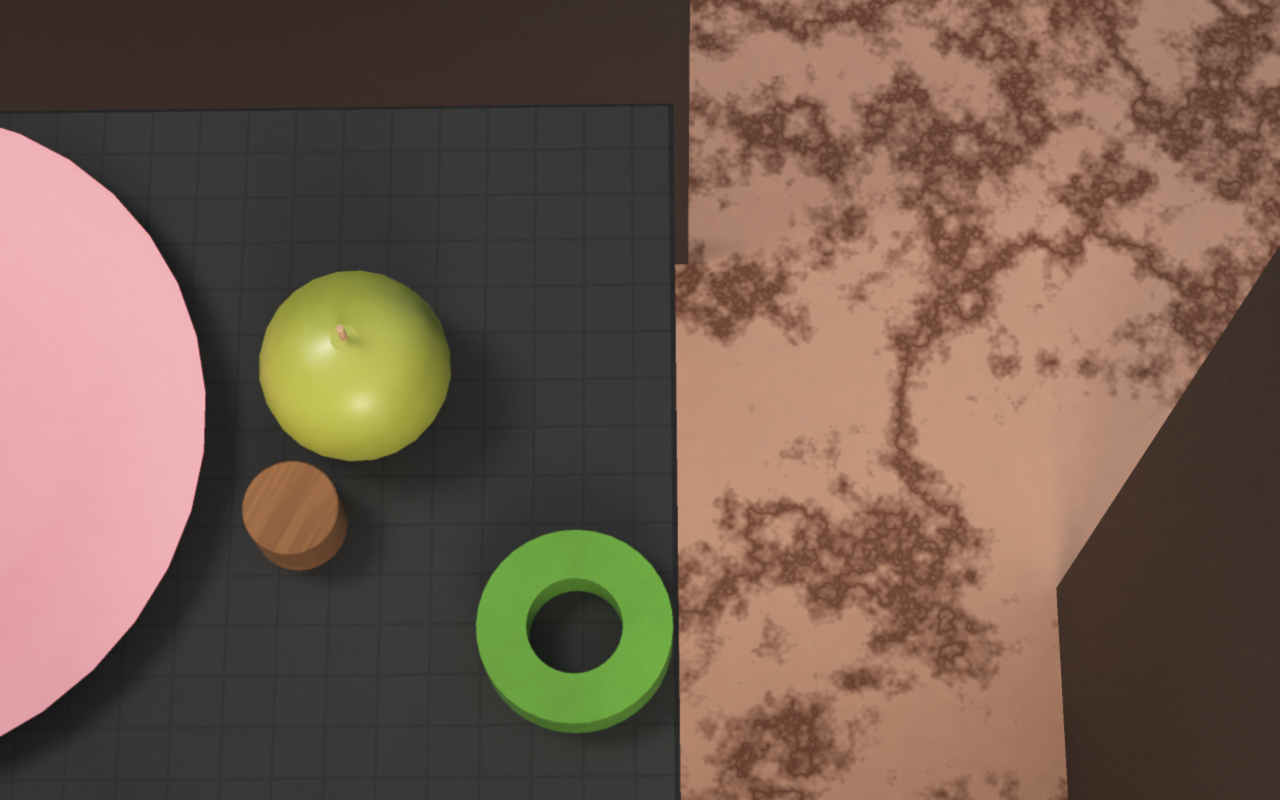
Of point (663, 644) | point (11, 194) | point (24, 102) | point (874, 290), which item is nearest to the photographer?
point (663, 644)

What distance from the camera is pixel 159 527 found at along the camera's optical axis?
2.722ft

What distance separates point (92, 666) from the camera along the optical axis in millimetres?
815

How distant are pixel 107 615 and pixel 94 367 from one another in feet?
0.296

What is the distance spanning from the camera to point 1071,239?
5.817 ft

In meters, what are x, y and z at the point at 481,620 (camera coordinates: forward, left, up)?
(0.816, 0.052, -0.073)

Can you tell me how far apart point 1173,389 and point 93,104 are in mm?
765

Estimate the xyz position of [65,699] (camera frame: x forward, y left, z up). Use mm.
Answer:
(830, 192, -100)

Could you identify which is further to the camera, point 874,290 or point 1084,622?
point 874,290

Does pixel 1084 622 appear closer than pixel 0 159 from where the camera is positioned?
No

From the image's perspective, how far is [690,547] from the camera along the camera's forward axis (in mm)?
1711

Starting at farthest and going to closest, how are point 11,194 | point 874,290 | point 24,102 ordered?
point 874,290 > point 24,102 > point 11,194

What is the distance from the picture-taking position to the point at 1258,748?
1111mm

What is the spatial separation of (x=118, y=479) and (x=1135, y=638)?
2.416 ft

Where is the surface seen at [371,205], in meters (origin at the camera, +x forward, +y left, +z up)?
(0.880, 0.095, 0.069)

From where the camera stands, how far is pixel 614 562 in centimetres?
82.1

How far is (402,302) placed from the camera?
815 mm

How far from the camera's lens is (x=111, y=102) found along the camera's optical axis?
1.496 metres

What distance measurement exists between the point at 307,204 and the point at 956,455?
919mm

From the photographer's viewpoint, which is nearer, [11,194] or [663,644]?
[663,644]

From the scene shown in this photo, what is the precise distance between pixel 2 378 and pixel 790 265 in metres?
0.973

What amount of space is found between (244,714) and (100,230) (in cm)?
17.7

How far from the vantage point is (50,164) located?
0.868 m
